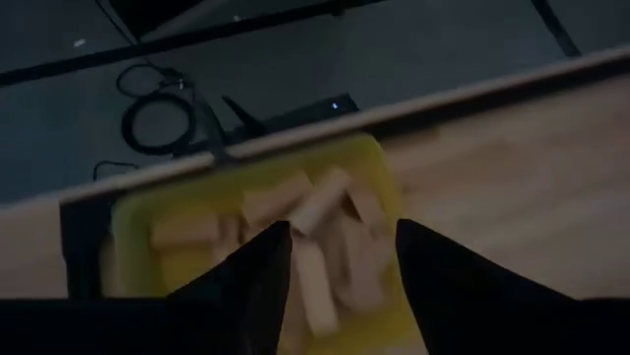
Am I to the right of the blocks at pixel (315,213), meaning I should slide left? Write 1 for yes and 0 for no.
1

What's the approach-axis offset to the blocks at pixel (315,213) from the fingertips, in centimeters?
18.7 centimeters

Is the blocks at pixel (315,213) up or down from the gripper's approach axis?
down

